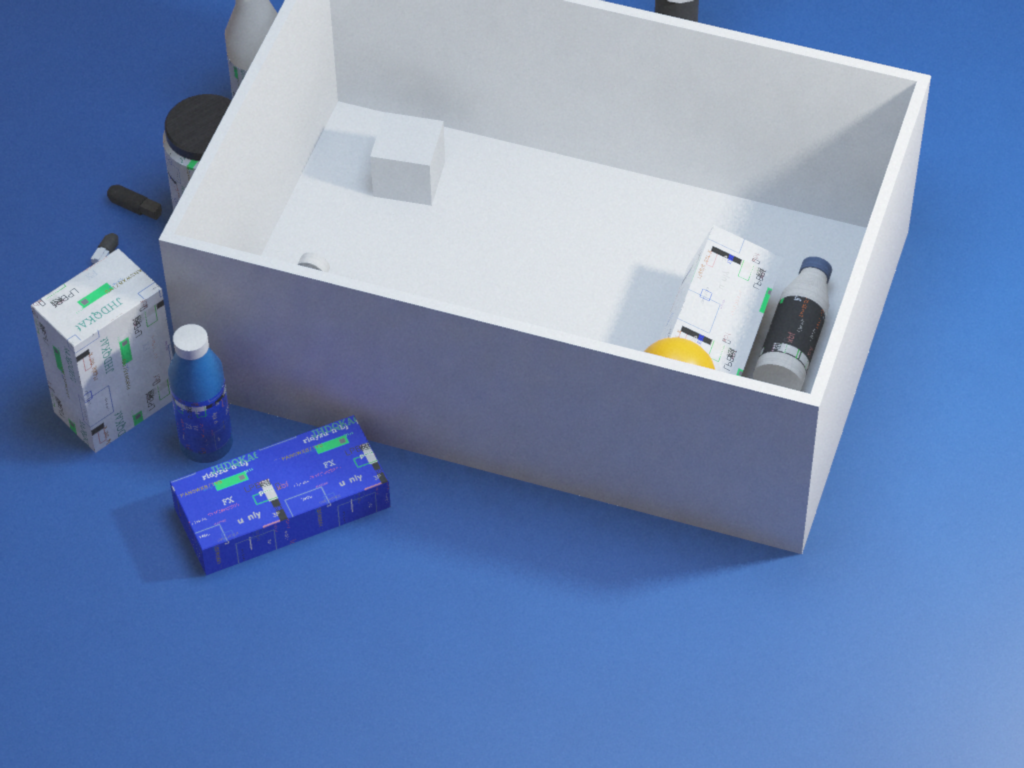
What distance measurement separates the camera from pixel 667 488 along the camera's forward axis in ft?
8.762

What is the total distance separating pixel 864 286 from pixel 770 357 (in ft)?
0.530

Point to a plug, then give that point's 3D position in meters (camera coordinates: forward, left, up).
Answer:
[105, 247], at (2.893, 0.394, 0.132)

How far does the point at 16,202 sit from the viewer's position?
9.672ft

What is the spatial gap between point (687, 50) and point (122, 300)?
58.2 centimetres

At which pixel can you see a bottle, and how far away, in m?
(795, 327), 2.778 m

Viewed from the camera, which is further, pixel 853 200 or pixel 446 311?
pixel 853 200

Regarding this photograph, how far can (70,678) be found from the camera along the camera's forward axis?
2.610 m

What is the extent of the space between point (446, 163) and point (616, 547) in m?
0.489

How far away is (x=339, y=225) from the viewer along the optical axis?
2921 millimetres

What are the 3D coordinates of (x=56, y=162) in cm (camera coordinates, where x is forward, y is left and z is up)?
(298.0, 45.5, 22.1)

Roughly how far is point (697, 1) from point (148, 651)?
2.821 feet

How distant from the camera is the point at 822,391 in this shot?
251.7 centimetres

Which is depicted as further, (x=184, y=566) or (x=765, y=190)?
(x=765, y=190)

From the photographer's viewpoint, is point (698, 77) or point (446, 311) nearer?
point (446, 311)

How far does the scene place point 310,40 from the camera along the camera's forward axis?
9.451 feet

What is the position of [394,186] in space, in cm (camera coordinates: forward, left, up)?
(292.5, 11.5, 19.4)

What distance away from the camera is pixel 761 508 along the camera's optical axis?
2648mm

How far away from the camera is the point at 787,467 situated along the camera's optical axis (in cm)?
258.8
